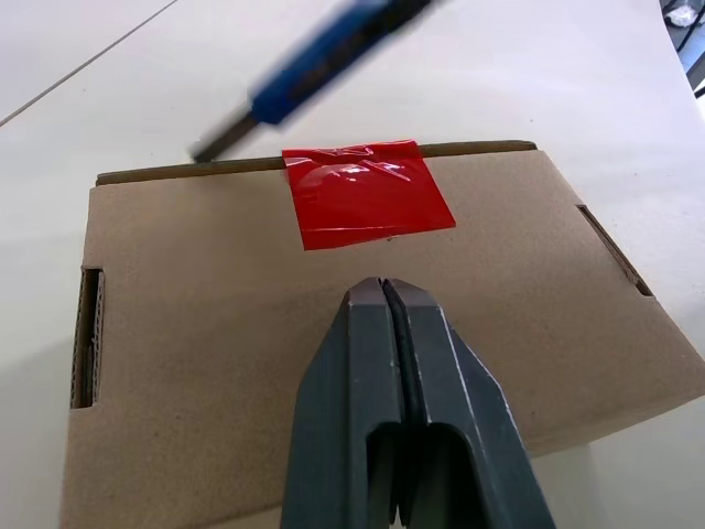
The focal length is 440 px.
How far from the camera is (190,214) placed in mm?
121

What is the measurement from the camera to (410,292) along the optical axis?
0.274 ft

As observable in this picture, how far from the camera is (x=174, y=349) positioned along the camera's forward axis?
0.312ft

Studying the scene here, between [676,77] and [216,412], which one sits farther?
[676,77]

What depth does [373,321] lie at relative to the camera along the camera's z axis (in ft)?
0.234

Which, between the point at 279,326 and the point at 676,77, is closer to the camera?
the point at 279,326

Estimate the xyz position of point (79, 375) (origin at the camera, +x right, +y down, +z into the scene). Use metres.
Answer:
(-0.057, 0.023, 0.090)

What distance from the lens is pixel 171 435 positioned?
0.084 metres

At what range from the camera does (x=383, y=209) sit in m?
0.131

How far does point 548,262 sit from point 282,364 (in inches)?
3.22

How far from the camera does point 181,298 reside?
10.4 cm

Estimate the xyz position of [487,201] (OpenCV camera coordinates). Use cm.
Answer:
(4.3, -2.1, 14.0)

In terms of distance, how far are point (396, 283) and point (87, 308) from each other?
0.235 ft

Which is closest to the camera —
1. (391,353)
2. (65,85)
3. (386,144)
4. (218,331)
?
(391,353)

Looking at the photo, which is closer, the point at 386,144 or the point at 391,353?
the point at 391,353

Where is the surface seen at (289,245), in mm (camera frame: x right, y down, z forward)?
(-17, -6, 119)

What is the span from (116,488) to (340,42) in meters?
0.107

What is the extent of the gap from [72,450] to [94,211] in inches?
2.59

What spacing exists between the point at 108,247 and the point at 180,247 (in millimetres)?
18

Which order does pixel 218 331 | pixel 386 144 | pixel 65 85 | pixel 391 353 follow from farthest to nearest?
1. pixel 65 85
2. pixel 386 144
3. pixel 218 331
4. pixel 391 353

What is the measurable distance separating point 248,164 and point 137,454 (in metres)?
0.088

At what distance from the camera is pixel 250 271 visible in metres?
0.111

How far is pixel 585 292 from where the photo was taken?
120 millimetres
